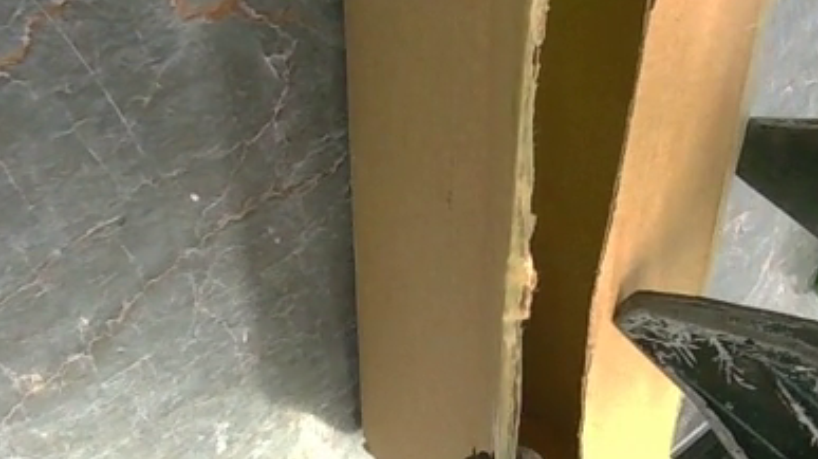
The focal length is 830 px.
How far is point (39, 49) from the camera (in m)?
0.163
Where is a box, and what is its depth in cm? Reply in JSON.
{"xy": [571, 45], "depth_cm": 17.9}
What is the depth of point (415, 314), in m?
0.211
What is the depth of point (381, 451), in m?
0.273
